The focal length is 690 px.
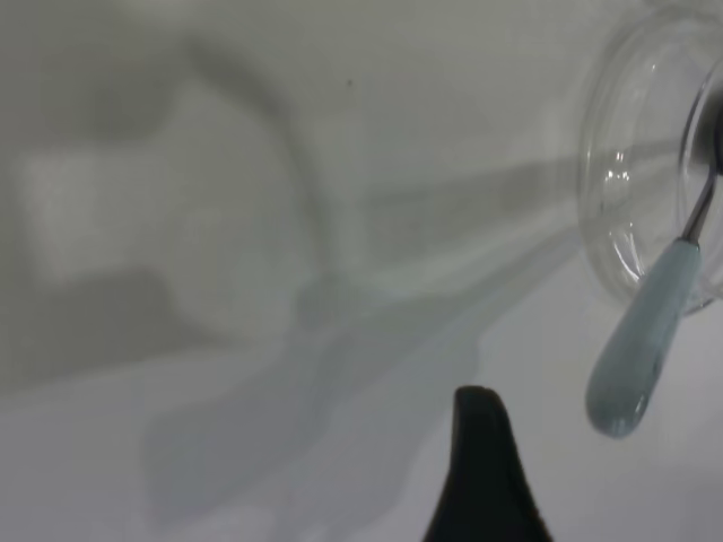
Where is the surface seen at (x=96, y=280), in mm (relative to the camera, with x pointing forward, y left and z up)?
(125, 49, 0)

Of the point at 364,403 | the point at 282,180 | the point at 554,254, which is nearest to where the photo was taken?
the point at 282,180

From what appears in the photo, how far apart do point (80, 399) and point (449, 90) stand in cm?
10.2

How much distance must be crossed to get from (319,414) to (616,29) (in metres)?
0.13

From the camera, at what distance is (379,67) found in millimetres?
149

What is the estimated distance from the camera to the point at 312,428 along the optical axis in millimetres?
156

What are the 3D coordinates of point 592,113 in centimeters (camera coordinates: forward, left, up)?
(18.8, -6.0, 4.5)

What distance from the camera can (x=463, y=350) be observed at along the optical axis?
0.584 ft

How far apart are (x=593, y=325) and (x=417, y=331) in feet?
0.21

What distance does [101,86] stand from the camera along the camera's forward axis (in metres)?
0.12

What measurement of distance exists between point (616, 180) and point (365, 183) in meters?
0.09

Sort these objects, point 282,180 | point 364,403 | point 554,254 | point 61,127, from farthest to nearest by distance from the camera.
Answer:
1. point 554,254
2. point 364,403
3. point 282,180
4. point 61,127

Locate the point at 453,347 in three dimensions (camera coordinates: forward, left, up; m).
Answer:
(0.176, -0.021, -0.017)

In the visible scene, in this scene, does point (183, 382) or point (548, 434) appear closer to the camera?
point (183, 382)

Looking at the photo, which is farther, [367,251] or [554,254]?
[554,254]

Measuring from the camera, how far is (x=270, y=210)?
0.463ft

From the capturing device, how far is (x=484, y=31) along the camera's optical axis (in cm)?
16.3

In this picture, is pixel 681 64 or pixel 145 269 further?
pixel 681 64

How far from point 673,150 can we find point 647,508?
12.0 centimetres

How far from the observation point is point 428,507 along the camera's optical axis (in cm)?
18.1

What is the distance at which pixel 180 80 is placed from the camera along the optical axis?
0.13 meters

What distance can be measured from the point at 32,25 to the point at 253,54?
38mm

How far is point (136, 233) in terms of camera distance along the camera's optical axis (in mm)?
127
